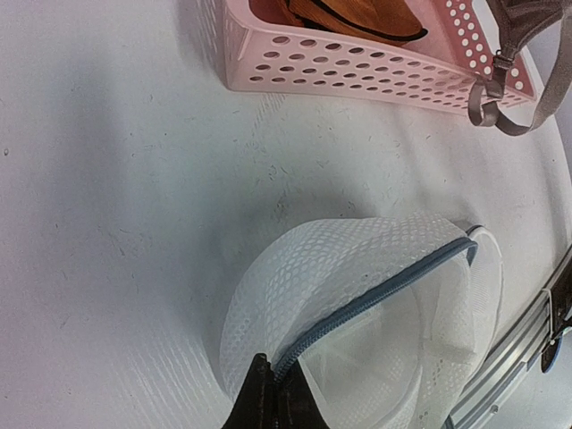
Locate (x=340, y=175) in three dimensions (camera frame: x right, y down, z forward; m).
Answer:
(0.045, -0.025, 0.219)

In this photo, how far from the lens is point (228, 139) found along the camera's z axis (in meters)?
0.194

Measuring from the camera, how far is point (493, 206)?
28.2 centimetres

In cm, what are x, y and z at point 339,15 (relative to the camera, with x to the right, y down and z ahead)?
(4.1, -13.0, 17.4)

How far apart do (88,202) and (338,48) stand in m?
0.170

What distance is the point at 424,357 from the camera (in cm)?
16.6

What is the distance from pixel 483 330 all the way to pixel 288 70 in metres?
0.320

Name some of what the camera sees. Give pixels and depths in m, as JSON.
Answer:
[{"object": "grey bra strap", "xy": [499, 88], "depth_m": 0.165}, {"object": "bag", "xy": [357, 286], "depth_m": 0.091}]

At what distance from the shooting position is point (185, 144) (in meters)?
0.185

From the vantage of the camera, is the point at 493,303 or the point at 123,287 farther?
the point at 493,303

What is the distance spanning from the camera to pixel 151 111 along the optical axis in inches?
7.06

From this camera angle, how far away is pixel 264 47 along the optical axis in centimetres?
14.1

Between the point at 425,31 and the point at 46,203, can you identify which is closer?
the point at 46,203

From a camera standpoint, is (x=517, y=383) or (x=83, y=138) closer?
(x=83, y=138)

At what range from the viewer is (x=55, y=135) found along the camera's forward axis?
0.157m

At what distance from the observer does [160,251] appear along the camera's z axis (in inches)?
6.87

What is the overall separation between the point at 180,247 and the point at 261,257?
0.050 meters

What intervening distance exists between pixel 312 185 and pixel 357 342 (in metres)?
0.116
